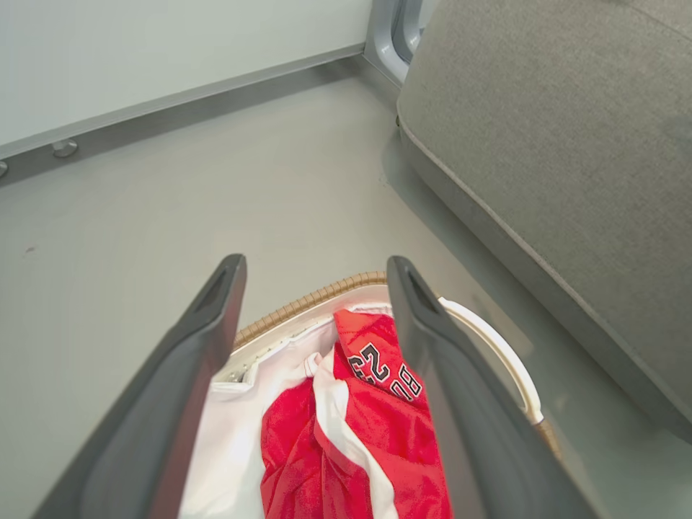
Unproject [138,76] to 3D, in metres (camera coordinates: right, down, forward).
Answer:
(-0.307, -0.273, 0.490)

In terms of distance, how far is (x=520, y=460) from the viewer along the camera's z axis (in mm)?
63

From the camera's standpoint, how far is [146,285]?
1.497 ft

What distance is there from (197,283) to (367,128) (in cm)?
43.8

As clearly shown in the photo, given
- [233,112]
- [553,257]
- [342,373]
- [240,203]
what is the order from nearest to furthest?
[342,373]
[553,257]
[240,203]
[233,112]

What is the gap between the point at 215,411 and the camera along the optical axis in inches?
11.97

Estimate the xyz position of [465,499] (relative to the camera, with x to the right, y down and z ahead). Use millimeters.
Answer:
(23, 46, 66)

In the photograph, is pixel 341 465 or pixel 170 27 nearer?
pixel 341 465

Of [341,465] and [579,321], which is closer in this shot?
[341,465]

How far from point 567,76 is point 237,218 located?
0.431 m

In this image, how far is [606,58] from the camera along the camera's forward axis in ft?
0.992

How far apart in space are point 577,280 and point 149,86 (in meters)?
0.626

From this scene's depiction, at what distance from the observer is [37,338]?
0.394 m

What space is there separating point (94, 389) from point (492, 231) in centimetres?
52.8

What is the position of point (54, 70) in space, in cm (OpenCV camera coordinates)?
(-38.3, -25.3, 41.7)

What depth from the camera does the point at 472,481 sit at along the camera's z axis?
6.5 centimetres

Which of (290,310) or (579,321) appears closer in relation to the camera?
(290,310)

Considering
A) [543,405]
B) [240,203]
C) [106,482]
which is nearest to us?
[106,482]

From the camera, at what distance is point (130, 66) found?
1.554 ft

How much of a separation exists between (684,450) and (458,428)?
0.614m

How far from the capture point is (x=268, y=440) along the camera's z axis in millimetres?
311

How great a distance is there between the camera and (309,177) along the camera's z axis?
0.605 metres

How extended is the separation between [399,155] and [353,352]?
0.439 m
